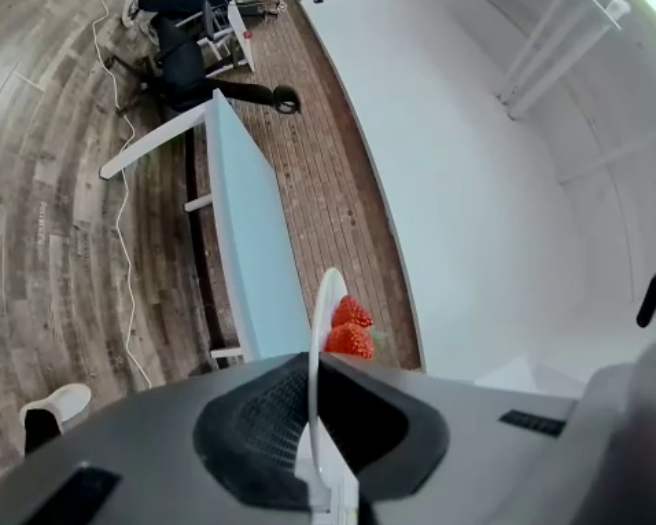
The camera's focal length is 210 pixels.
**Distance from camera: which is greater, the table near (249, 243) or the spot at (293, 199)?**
the spot at (293, 199)

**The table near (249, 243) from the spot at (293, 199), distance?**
0.8 m

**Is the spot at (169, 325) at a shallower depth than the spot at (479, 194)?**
yes

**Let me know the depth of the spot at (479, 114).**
1.2 m

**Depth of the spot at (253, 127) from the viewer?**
1.4 m

